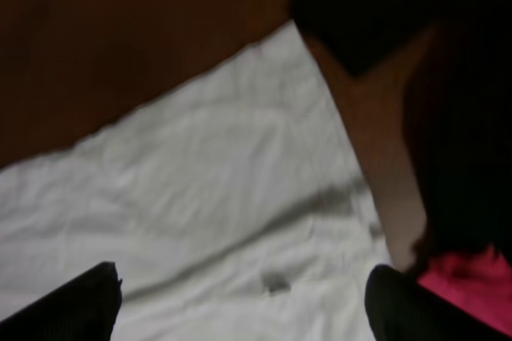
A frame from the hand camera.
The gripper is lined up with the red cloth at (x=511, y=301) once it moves 17.2 cm to the right and 9.3 cm down.
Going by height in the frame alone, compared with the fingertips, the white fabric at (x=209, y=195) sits higher.
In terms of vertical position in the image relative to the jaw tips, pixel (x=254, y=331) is further down.
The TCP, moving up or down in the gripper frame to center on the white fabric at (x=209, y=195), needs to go 5.8 cm down.
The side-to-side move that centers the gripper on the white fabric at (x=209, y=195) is 2.7 cm to the left.
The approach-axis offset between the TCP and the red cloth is 7.7 cm.
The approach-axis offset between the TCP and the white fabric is 15.0 cm.
